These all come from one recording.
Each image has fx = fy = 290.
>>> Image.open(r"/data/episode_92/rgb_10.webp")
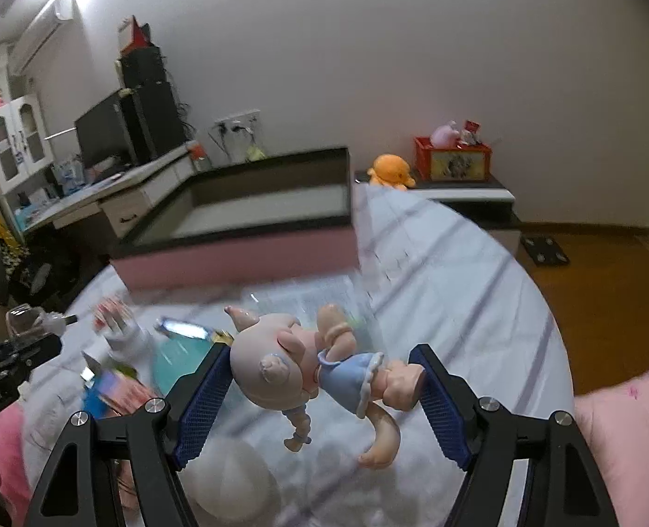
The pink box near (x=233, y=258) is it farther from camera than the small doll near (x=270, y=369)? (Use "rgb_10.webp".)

yes

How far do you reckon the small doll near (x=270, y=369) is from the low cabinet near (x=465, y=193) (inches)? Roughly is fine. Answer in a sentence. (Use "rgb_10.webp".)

The 3D distance between the small doll near (x=270, y=369) and the low cabinet near (x=465, y=193) comes to 45 inches.

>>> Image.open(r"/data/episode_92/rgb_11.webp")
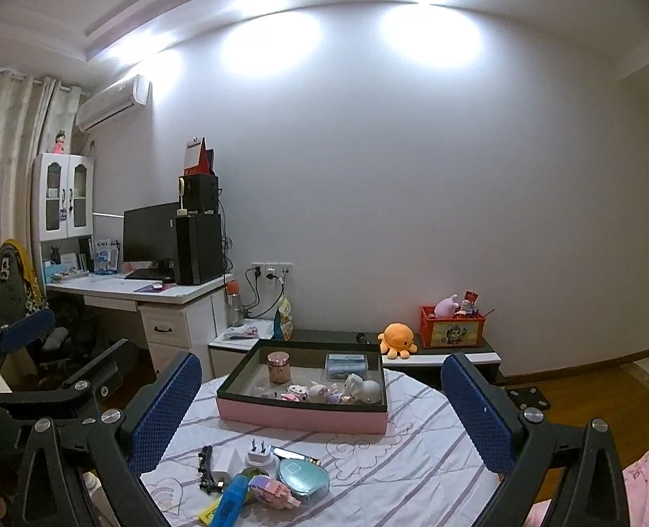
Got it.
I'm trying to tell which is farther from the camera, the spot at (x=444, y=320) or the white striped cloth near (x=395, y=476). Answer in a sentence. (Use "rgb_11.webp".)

Of the spot at (x=444, y=320) and the white striped cloth near (x=395, y=476), the more distant from the viewpoint is the spot at (x=444, y=320).

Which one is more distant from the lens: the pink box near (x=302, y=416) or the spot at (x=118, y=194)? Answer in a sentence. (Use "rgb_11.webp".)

When the pink box near (x=302, y=416) and the spot at (x=118, y=194) are compared by camera distance, the farther is the spot at (x=118, y=194).

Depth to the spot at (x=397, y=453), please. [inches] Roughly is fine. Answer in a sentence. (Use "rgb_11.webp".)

The spot at (x=397, y=453) lies at roughly 13 inches from the camera.

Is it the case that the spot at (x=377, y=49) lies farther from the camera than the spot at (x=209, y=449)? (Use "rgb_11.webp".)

yes

